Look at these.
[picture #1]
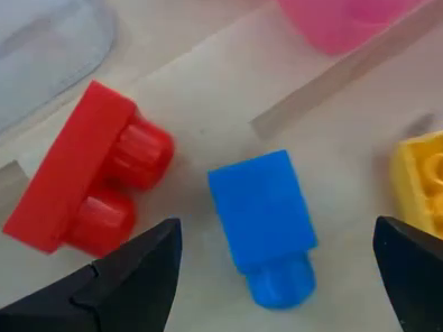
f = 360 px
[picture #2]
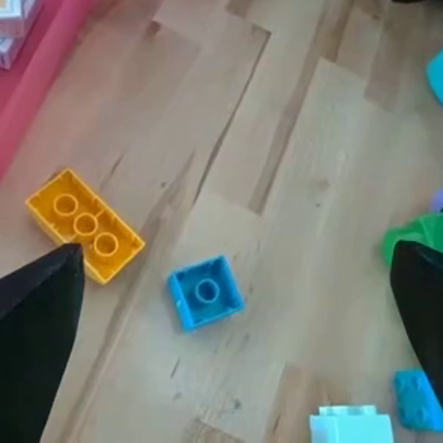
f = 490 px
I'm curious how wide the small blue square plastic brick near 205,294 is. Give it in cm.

3.6 cm

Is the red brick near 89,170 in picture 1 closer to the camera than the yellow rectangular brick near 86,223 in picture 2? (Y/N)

Y

